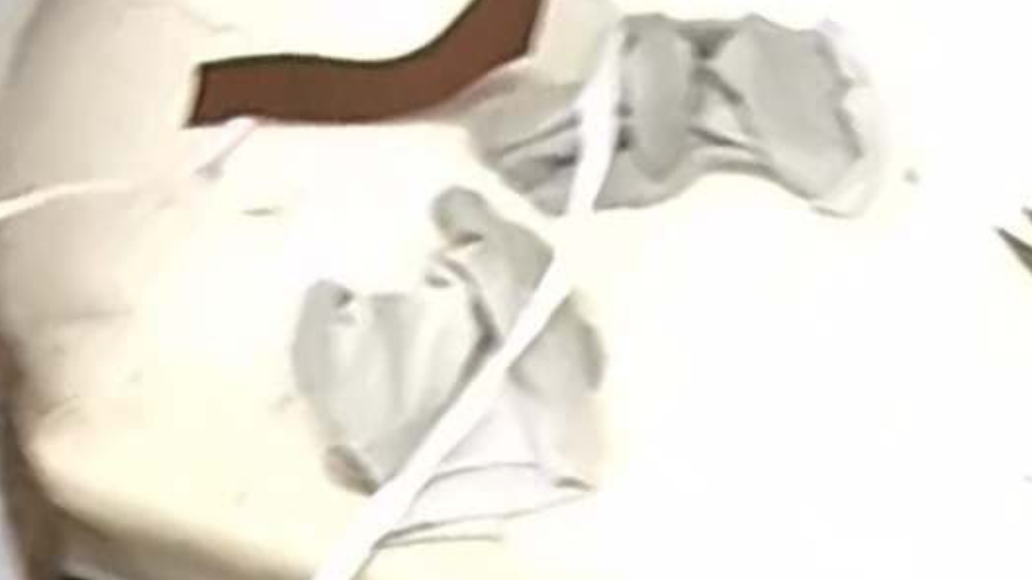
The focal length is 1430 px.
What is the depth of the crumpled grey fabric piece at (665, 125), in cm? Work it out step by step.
Endpoints: (465, 115), (865, 117)
Physical size ≈ 13.5 cm
Size in pixels = √((865 − 465)² + (117 − 115)²) = 400 px
Distance from the camera = focal length × physical size ÷ size in pixels = 1430 × 13.5 ÷ 400 = 48.3 cm
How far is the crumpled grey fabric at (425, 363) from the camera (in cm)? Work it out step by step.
Endpoints: (434, 199), (593, 487)
Physical size ≈ 9.7 cm
Size in pixels = √((593 − 434)² + (487 − 199)²) = 329 px
Distance from the camera = focal length × physical size ÷ size in pixels = 1430 × 9.7 ÷ 329 = 42.2 cm
